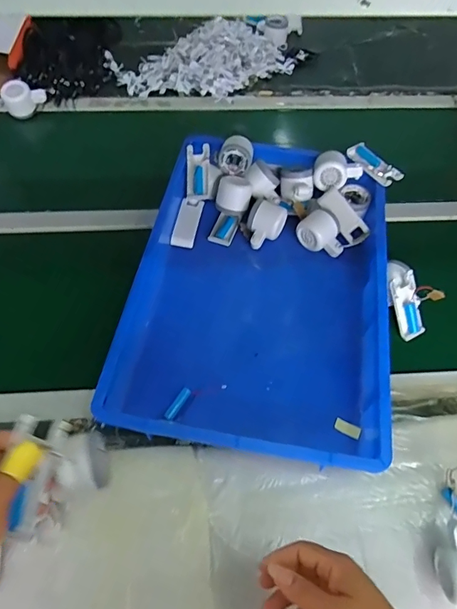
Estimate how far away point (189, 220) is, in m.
0.756
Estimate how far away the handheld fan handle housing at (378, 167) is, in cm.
77.1
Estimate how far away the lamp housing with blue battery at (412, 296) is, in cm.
66.7
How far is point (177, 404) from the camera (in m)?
0.591
